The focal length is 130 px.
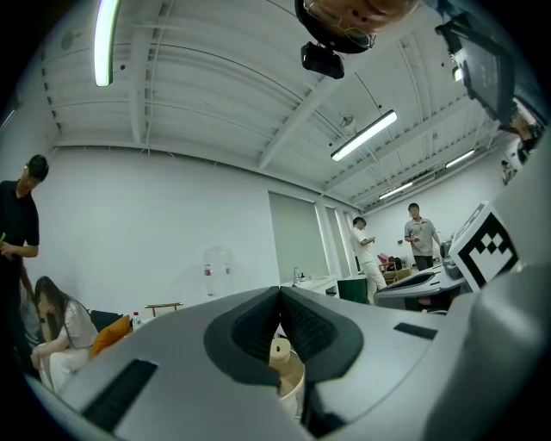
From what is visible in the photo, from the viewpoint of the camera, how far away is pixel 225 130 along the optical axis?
61.76 inches

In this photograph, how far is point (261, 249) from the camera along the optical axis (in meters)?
1.874

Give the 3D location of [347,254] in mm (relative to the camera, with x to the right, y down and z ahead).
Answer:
(2015, 974, 3385)

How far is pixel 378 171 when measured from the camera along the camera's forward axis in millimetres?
2753

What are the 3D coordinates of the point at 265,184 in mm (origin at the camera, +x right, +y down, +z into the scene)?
(-219, -687, 2409)

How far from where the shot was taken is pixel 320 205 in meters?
3.216

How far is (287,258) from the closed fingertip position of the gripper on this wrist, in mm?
2137

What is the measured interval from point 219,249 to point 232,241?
0.447 m

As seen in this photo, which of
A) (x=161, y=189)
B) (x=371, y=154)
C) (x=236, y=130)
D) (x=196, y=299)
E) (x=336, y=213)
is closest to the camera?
(x=196, y=299)

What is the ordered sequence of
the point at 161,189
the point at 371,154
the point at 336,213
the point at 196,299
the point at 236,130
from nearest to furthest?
the point at 196,299 < the point at 161,189 < the point at 236,130 < the point at 371,154 < the point at 336,213

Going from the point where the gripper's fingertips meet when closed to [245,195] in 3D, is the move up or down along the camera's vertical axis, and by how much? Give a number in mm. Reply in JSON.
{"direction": "up", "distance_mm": 461}

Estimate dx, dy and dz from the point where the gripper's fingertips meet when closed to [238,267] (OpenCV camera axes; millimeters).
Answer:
(-516, 556, 1479)

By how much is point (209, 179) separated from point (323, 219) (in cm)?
259.0

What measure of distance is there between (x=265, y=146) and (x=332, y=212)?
2740mm

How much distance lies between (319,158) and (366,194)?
2.482 metres

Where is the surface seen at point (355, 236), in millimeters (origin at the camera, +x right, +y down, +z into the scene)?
(1410, 286, 2125)

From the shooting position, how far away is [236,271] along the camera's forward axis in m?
1.559

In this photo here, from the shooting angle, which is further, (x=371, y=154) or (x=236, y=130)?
(x=371, y=154)

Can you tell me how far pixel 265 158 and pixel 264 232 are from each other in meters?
1.205

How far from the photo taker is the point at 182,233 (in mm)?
1363

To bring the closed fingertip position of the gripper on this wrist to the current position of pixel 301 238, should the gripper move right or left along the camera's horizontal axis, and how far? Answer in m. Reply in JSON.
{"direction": "right", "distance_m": 0.487}

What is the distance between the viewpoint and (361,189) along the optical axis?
3569mm

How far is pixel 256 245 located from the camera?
1.854 metres

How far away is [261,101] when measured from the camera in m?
1.260

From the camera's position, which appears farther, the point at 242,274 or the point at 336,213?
the point at 336,213

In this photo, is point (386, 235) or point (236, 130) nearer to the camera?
point (236, 130)

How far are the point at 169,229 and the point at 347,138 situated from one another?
3.000m
